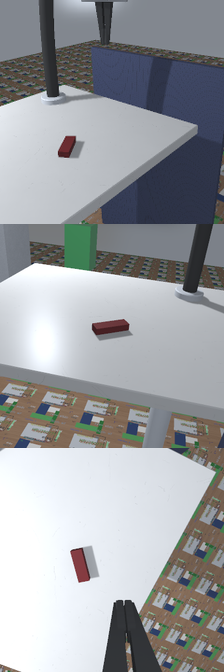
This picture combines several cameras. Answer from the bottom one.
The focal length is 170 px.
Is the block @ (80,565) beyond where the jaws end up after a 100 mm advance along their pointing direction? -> yes
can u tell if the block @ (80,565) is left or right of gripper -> left
